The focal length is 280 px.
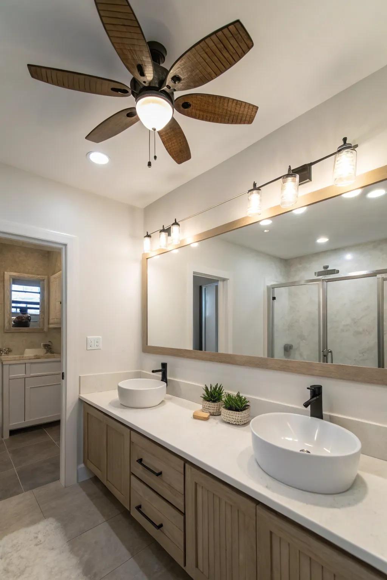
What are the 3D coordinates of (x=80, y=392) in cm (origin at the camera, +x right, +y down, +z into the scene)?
(-92, 83, 230)

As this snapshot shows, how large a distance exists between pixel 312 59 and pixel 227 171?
0.80 metres

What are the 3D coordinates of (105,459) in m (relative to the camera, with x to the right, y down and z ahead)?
(-0.61, 1.17, 1.95)

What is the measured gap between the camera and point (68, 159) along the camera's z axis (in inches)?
77.7

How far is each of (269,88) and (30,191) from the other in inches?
70.4

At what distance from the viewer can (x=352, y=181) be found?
124cm

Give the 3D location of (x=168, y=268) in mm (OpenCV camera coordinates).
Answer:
(-216, -187, 2430)

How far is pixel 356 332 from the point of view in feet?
4.28

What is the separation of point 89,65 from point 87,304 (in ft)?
5.38

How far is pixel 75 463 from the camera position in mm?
2236

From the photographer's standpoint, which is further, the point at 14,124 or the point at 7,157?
the point at 7,157

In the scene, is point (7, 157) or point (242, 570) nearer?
point (242, 570)

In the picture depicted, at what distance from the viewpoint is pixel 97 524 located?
1.80 metres

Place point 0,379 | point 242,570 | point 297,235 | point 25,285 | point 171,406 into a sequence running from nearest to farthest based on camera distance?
point 242,570 → point 297,235 → point 171,406 → point 0,379 → point 25,285

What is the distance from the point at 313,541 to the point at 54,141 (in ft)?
7.54

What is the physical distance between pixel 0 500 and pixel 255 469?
2.06 m

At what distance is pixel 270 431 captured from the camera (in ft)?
4.34

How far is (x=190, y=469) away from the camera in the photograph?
1.26 meters

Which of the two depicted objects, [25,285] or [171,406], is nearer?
[171,406]

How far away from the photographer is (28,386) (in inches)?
130

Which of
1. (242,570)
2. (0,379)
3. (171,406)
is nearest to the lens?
(242,570)

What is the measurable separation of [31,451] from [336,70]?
3790mm

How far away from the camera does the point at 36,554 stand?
1580 mm
